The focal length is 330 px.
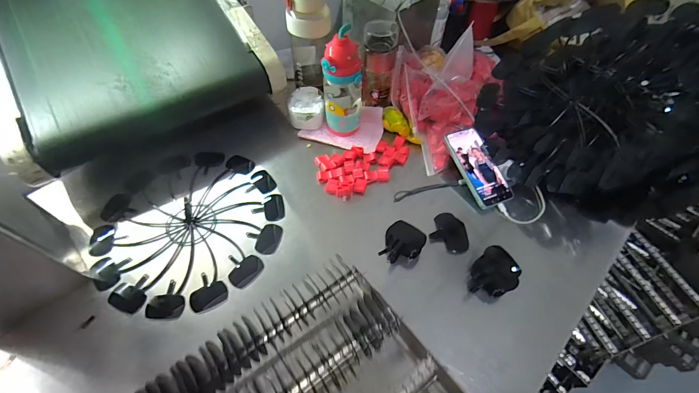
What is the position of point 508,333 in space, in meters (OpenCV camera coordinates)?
(0.237, 0.204, 0.489)

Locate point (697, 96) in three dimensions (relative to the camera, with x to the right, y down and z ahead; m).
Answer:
(0.559, -0.162, 0.529)

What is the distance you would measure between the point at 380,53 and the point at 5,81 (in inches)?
26.39

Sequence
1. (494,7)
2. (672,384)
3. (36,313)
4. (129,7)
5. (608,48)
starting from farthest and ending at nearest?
(672,384) → (494,7) → (129,7) → (608,48) → (36,313)

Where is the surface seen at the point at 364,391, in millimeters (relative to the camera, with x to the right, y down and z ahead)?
(22, 279, 470)

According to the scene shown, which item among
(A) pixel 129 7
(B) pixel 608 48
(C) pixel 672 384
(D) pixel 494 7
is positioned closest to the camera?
(B) pixel 608 48

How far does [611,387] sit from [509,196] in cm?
113.0

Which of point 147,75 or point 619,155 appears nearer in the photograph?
point 619,155

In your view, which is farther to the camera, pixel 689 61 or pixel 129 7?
pixel 129 7

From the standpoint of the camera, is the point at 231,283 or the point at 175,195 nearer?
the point at 231,283

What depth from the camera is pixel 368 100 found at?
0.727 metres

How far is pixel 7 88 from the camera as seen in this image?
1.873 feet

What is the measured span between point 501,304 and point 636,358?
3.463ft

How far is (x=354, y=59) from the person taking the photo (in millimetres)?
589

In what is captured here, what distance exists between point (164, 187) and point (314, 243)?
32.4 centimetres

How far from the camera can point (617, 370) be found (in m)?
1.186

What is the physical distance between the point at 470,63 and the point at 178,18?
2.072 feet

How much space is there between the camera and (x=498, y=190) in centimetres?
62.6

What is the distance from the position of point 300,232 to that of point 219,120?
13.12 inches

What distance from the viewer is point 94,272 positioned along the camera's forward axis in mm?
565

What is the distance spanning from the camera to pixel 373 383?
47.3cm

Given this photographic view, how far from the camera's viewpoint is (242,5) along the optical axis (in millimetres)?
717

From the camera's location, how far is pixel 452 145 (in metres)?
0.629
